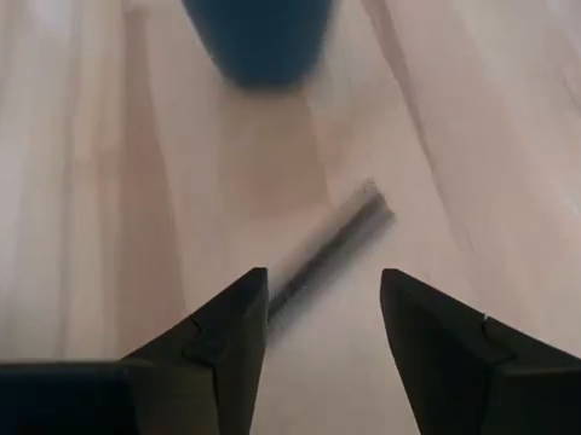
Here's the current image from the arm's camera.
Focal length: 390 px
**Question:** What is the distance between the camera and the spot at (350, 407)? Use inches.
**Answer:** About 5.2 inches.

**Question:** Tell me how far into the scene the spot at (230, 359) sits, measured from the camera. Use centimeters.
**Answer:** About 6.7 centimeters.

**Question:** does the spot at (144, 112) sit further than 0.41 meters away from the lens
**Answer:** No.

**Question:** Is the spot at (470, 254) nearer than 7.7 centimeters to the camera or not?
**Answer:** No.

